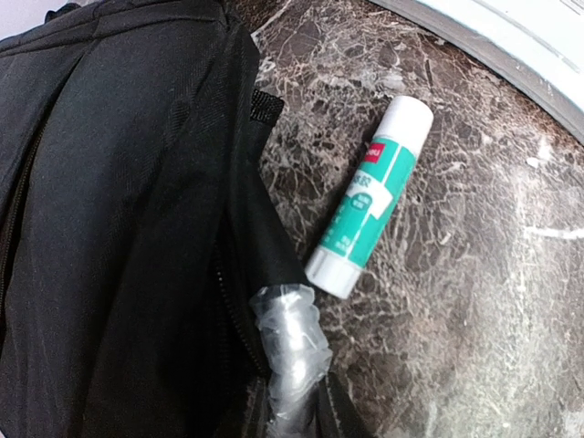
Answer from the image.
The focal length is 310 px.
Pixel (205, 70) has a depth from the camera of 4 inches.
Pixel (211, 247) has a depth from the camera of 4 inches.
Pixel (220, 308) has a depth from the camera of 4 inches.
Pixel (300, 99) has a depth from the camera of 6 inches.
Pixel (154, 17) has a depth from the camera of 5 inches.
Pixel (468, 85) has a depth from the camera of 5 inches.
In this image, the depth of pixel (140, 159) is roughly 4 inches.
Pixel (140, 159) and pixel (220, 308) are 2 inches apart.
